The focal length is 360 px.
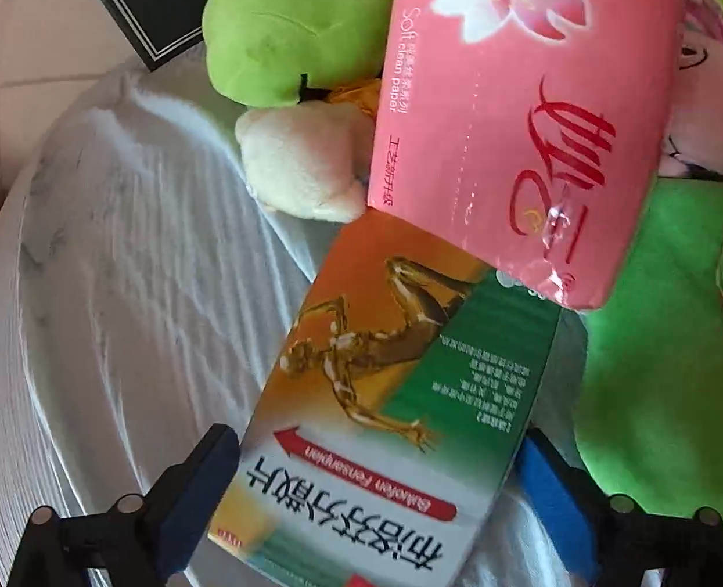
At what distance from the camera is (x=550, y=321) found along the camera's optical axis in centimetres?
10.5

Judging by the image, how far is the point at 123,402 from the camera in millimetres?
129

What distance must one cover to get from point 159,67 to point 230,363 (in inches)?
11.86

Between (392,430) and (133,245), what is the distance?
15.8 centimetres

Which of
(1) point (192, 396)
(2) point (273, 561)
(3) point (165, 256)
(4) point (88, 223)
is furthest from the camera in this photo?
(4) point (88, 223)

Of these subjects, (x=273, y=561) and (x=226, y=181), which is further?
(x=226, y=181)

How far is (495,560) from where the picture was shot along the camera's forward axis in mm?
86

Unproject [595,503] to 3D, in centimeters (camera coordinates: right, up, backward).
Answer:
(5.7, -5.0, -6.2)

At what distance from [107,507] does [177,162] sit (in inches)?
7.15

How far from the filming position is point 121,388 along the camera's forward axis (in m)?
0.131

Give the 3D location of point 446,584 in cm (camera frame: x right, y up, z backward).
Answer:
(2.6, -9.1, -8.2)

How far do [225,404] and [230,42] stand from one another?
137 millimetres

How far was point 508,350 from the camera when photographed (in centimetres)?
10.5

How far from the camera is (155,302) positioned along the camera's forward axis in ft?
0.473

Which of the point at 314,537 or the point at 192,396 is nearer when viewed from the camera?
the point at 314,537

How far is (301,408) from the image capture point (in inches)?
4.36

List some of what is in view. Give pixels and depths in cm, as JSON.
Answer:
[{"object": "box", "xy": [376, 425], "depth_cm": 10.5}]

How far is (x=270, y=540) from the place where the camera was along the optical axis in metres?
0.096
